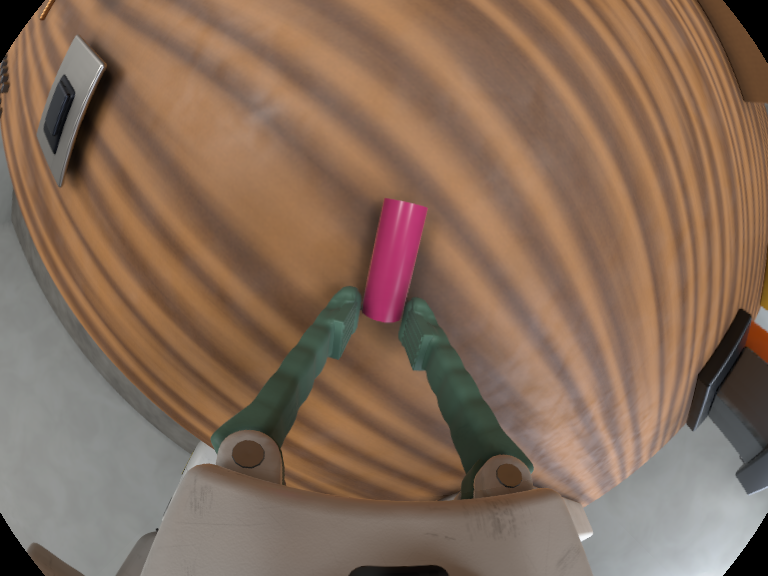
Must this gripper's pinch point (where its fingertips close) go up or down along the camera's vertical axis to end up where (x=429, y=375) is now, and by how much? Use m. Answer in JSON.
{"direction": "down", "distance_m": 0.028}

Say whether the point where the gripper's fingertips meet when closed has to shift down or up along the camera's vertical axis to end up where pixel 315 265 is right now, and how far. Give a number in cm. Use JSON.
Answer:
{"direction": "up", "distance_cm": 3.3}

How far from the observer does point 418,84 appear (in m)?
0.132

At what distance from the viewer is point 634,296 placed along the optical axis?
188 mm

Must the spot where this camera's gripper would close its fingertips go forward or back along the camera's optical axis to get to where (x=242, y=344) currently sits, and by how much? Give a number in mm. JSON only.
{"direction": "forward", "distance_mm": 27}

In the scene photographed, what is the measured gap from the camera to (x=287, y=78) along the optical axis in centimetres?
12.8

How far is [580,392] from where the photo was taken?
0.767ft

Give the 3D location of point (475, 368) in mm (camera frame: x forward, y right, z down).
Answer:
(212, 78, 68)

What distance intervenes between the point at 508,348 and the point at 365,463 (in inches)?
8.29

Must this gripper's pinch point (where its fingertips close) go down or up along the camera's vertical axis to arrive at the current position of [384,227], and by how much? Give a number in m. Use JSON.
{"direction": "up", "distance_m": 0.051}

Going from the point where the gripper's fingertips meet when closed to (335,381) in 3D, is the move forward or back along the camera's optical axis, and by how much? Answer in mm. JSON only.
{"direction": "forward", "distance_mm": 40}

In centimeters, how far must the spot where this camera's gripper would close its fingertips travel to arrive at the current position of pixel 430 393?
9.9

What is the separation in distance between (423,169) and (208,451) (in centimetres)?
80.7

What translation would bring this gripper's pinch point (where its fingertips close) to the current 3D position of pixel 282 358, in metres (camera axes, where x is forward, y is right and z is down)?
(0.032, -0.082, 0.041)

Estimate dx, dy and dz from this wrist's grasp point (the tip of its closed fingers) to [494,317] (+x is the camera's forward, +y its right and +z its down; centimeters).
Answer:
(1.7, 8.7, 0.5)

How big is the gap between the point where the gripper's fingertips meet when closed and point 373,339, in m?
0.032

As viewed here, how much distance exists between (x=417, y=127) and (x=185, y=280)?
0.210 m

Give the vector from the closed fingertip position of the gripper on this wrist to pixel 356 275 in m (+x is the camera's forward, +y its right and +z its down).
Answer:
(0.004, -0.016, -0.026)

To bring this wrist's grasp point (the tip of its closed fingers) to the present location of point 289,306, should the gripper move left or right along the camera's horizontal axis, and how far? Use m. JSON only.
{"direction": "left", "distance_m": 0.067}

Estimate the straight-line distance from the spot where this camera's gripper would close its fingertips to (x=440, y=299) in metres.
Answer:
0.045
